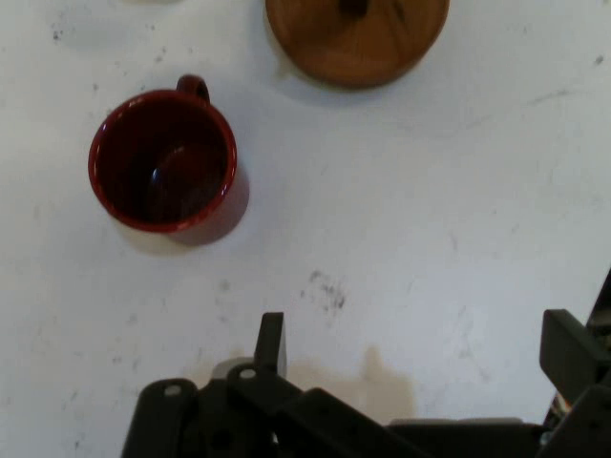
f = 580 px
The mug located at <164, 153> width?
3.9 inches
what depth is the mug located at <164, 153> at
18.7 inches
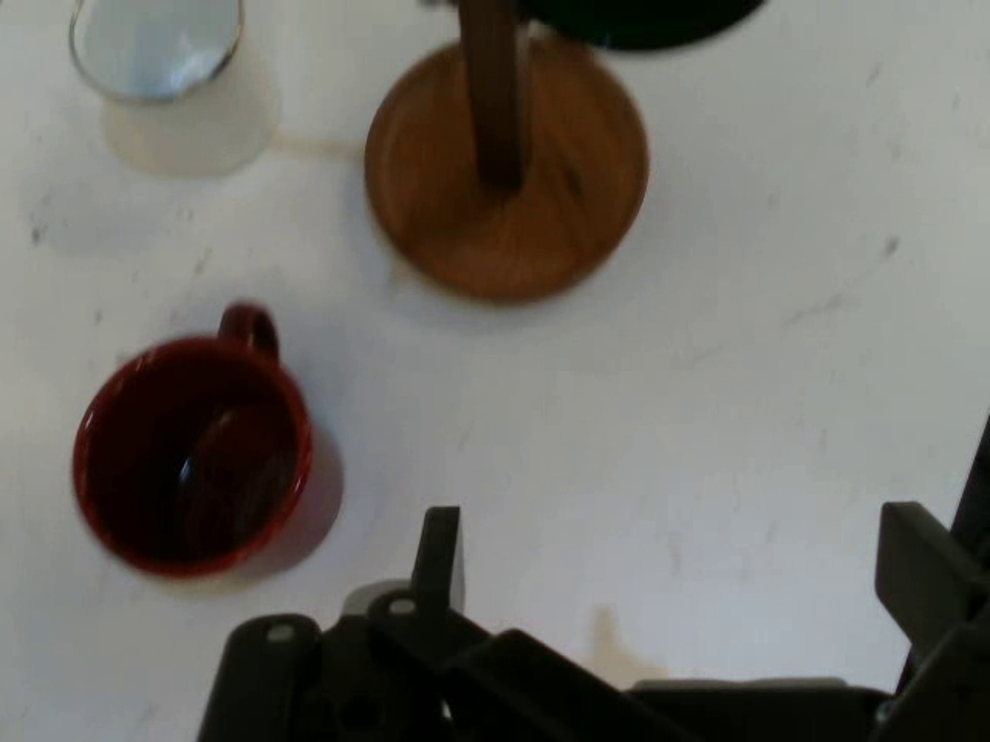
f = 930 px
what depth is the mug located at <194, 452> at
18.8 inches
